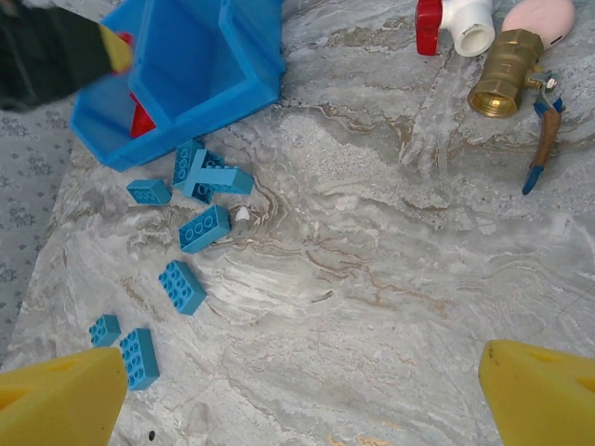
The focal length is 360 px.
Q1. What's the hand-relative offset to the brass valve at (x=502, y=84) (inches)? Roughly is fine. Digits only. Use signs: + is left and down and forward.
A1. -6, -2, +9

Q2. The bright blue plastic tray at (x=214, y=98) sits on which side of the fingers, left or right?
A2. left

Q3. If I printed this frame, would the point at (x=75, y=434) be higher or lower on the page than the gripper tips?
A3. lower

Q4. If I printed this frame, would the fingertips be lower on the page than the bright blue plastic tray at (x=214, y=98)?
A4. yes

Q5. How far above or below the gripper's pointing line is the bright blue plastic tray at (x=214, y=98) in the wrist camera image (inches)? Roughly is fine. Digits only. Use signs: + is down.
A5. -1

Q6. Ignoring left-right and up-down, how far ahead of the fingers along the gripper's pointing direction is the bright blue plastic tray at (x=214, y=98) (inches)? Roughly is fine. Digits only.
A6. 15

